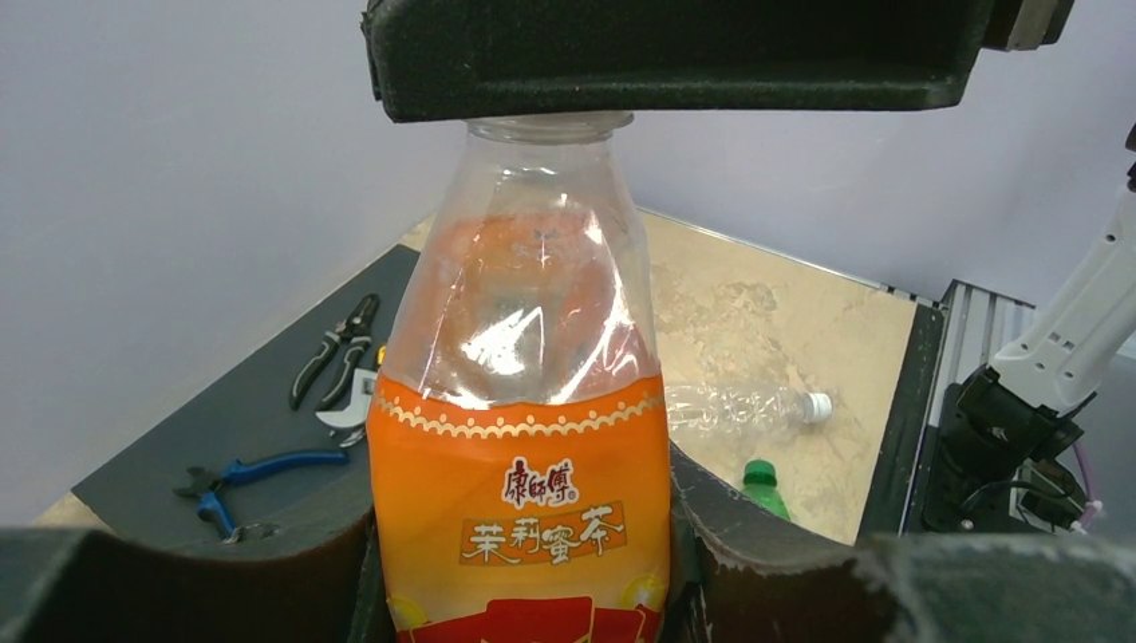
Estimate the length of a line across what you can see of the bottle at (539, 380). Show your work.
Real span ≈ 4.2 cm
Opposite edges: (377, 389), (659, 375)
Apparent span = sqrt((659 - 377)^2 + (389 - 375)^2) = 282 px
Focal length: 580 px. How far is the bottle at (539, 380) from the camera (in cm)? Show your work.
Depth = focal length * real span / apparent span = 580 * 4.2 / 282 = 8.6 cm
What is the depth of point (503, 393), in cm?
8.0
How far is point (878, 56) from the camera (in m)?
0.076
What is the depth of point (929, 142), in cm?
69.7
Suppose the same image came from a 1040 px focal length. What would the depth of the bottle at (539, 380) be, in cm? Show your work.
Depth = focal length * real span / apparent span = 1040 * 4.2 / 282 = 15.5 cm
